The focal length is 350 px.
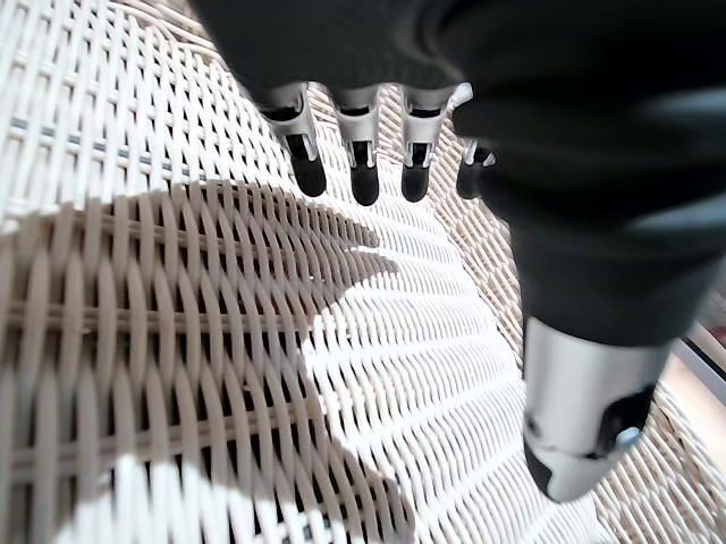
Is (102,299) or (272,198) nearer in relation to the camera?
(102,299)

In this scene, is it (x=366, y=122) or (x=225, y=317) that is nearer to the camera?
(x=225, y=317)

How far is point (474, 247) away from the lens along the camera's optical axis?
27.1cm

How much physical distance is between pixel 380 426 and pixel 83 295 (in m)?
0.090

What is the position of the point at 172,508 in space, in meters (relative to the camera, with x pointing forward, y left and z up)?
(0.070, 0.039, -0.042)

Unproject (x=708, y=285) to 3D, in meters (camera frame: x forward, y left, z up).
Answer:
(0.052, -0.049, 0.001)

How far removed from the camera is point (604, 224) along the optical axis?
4.8 cm

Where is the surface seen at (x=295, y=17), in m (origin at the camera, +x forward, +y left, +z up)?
(0.063, 0.013, 0.049)

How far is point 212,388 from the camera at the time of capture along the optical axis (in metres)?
0.088

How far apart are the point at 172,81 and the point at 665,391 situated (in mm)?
292

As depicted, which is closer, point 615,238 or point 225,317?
point 615,238

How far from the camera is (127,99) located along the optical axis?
121 mm

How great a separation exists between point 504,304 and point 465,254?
4.8cm

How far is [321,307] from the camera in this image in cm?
13.1

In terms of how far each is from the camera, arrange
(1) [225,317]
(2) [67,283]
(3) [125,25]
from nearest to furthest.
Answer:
(2) [67,283], (1) [225,317], (3) [125,25]

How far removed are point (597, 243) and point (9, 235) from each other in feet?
0.367

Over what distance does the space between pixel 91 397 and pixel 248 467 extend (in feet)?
0.118

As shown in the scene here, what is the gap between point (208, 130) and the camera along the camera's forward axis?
0.143 m

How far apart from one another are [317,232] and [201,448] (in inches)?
3.94

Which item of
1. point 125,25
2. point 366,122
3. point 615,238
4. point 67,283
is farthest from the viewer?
point 125,25

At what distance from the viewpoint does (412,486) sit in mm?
115

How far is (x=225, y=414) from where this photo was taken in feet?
0.288

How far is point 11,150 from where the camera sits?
0.085 meters
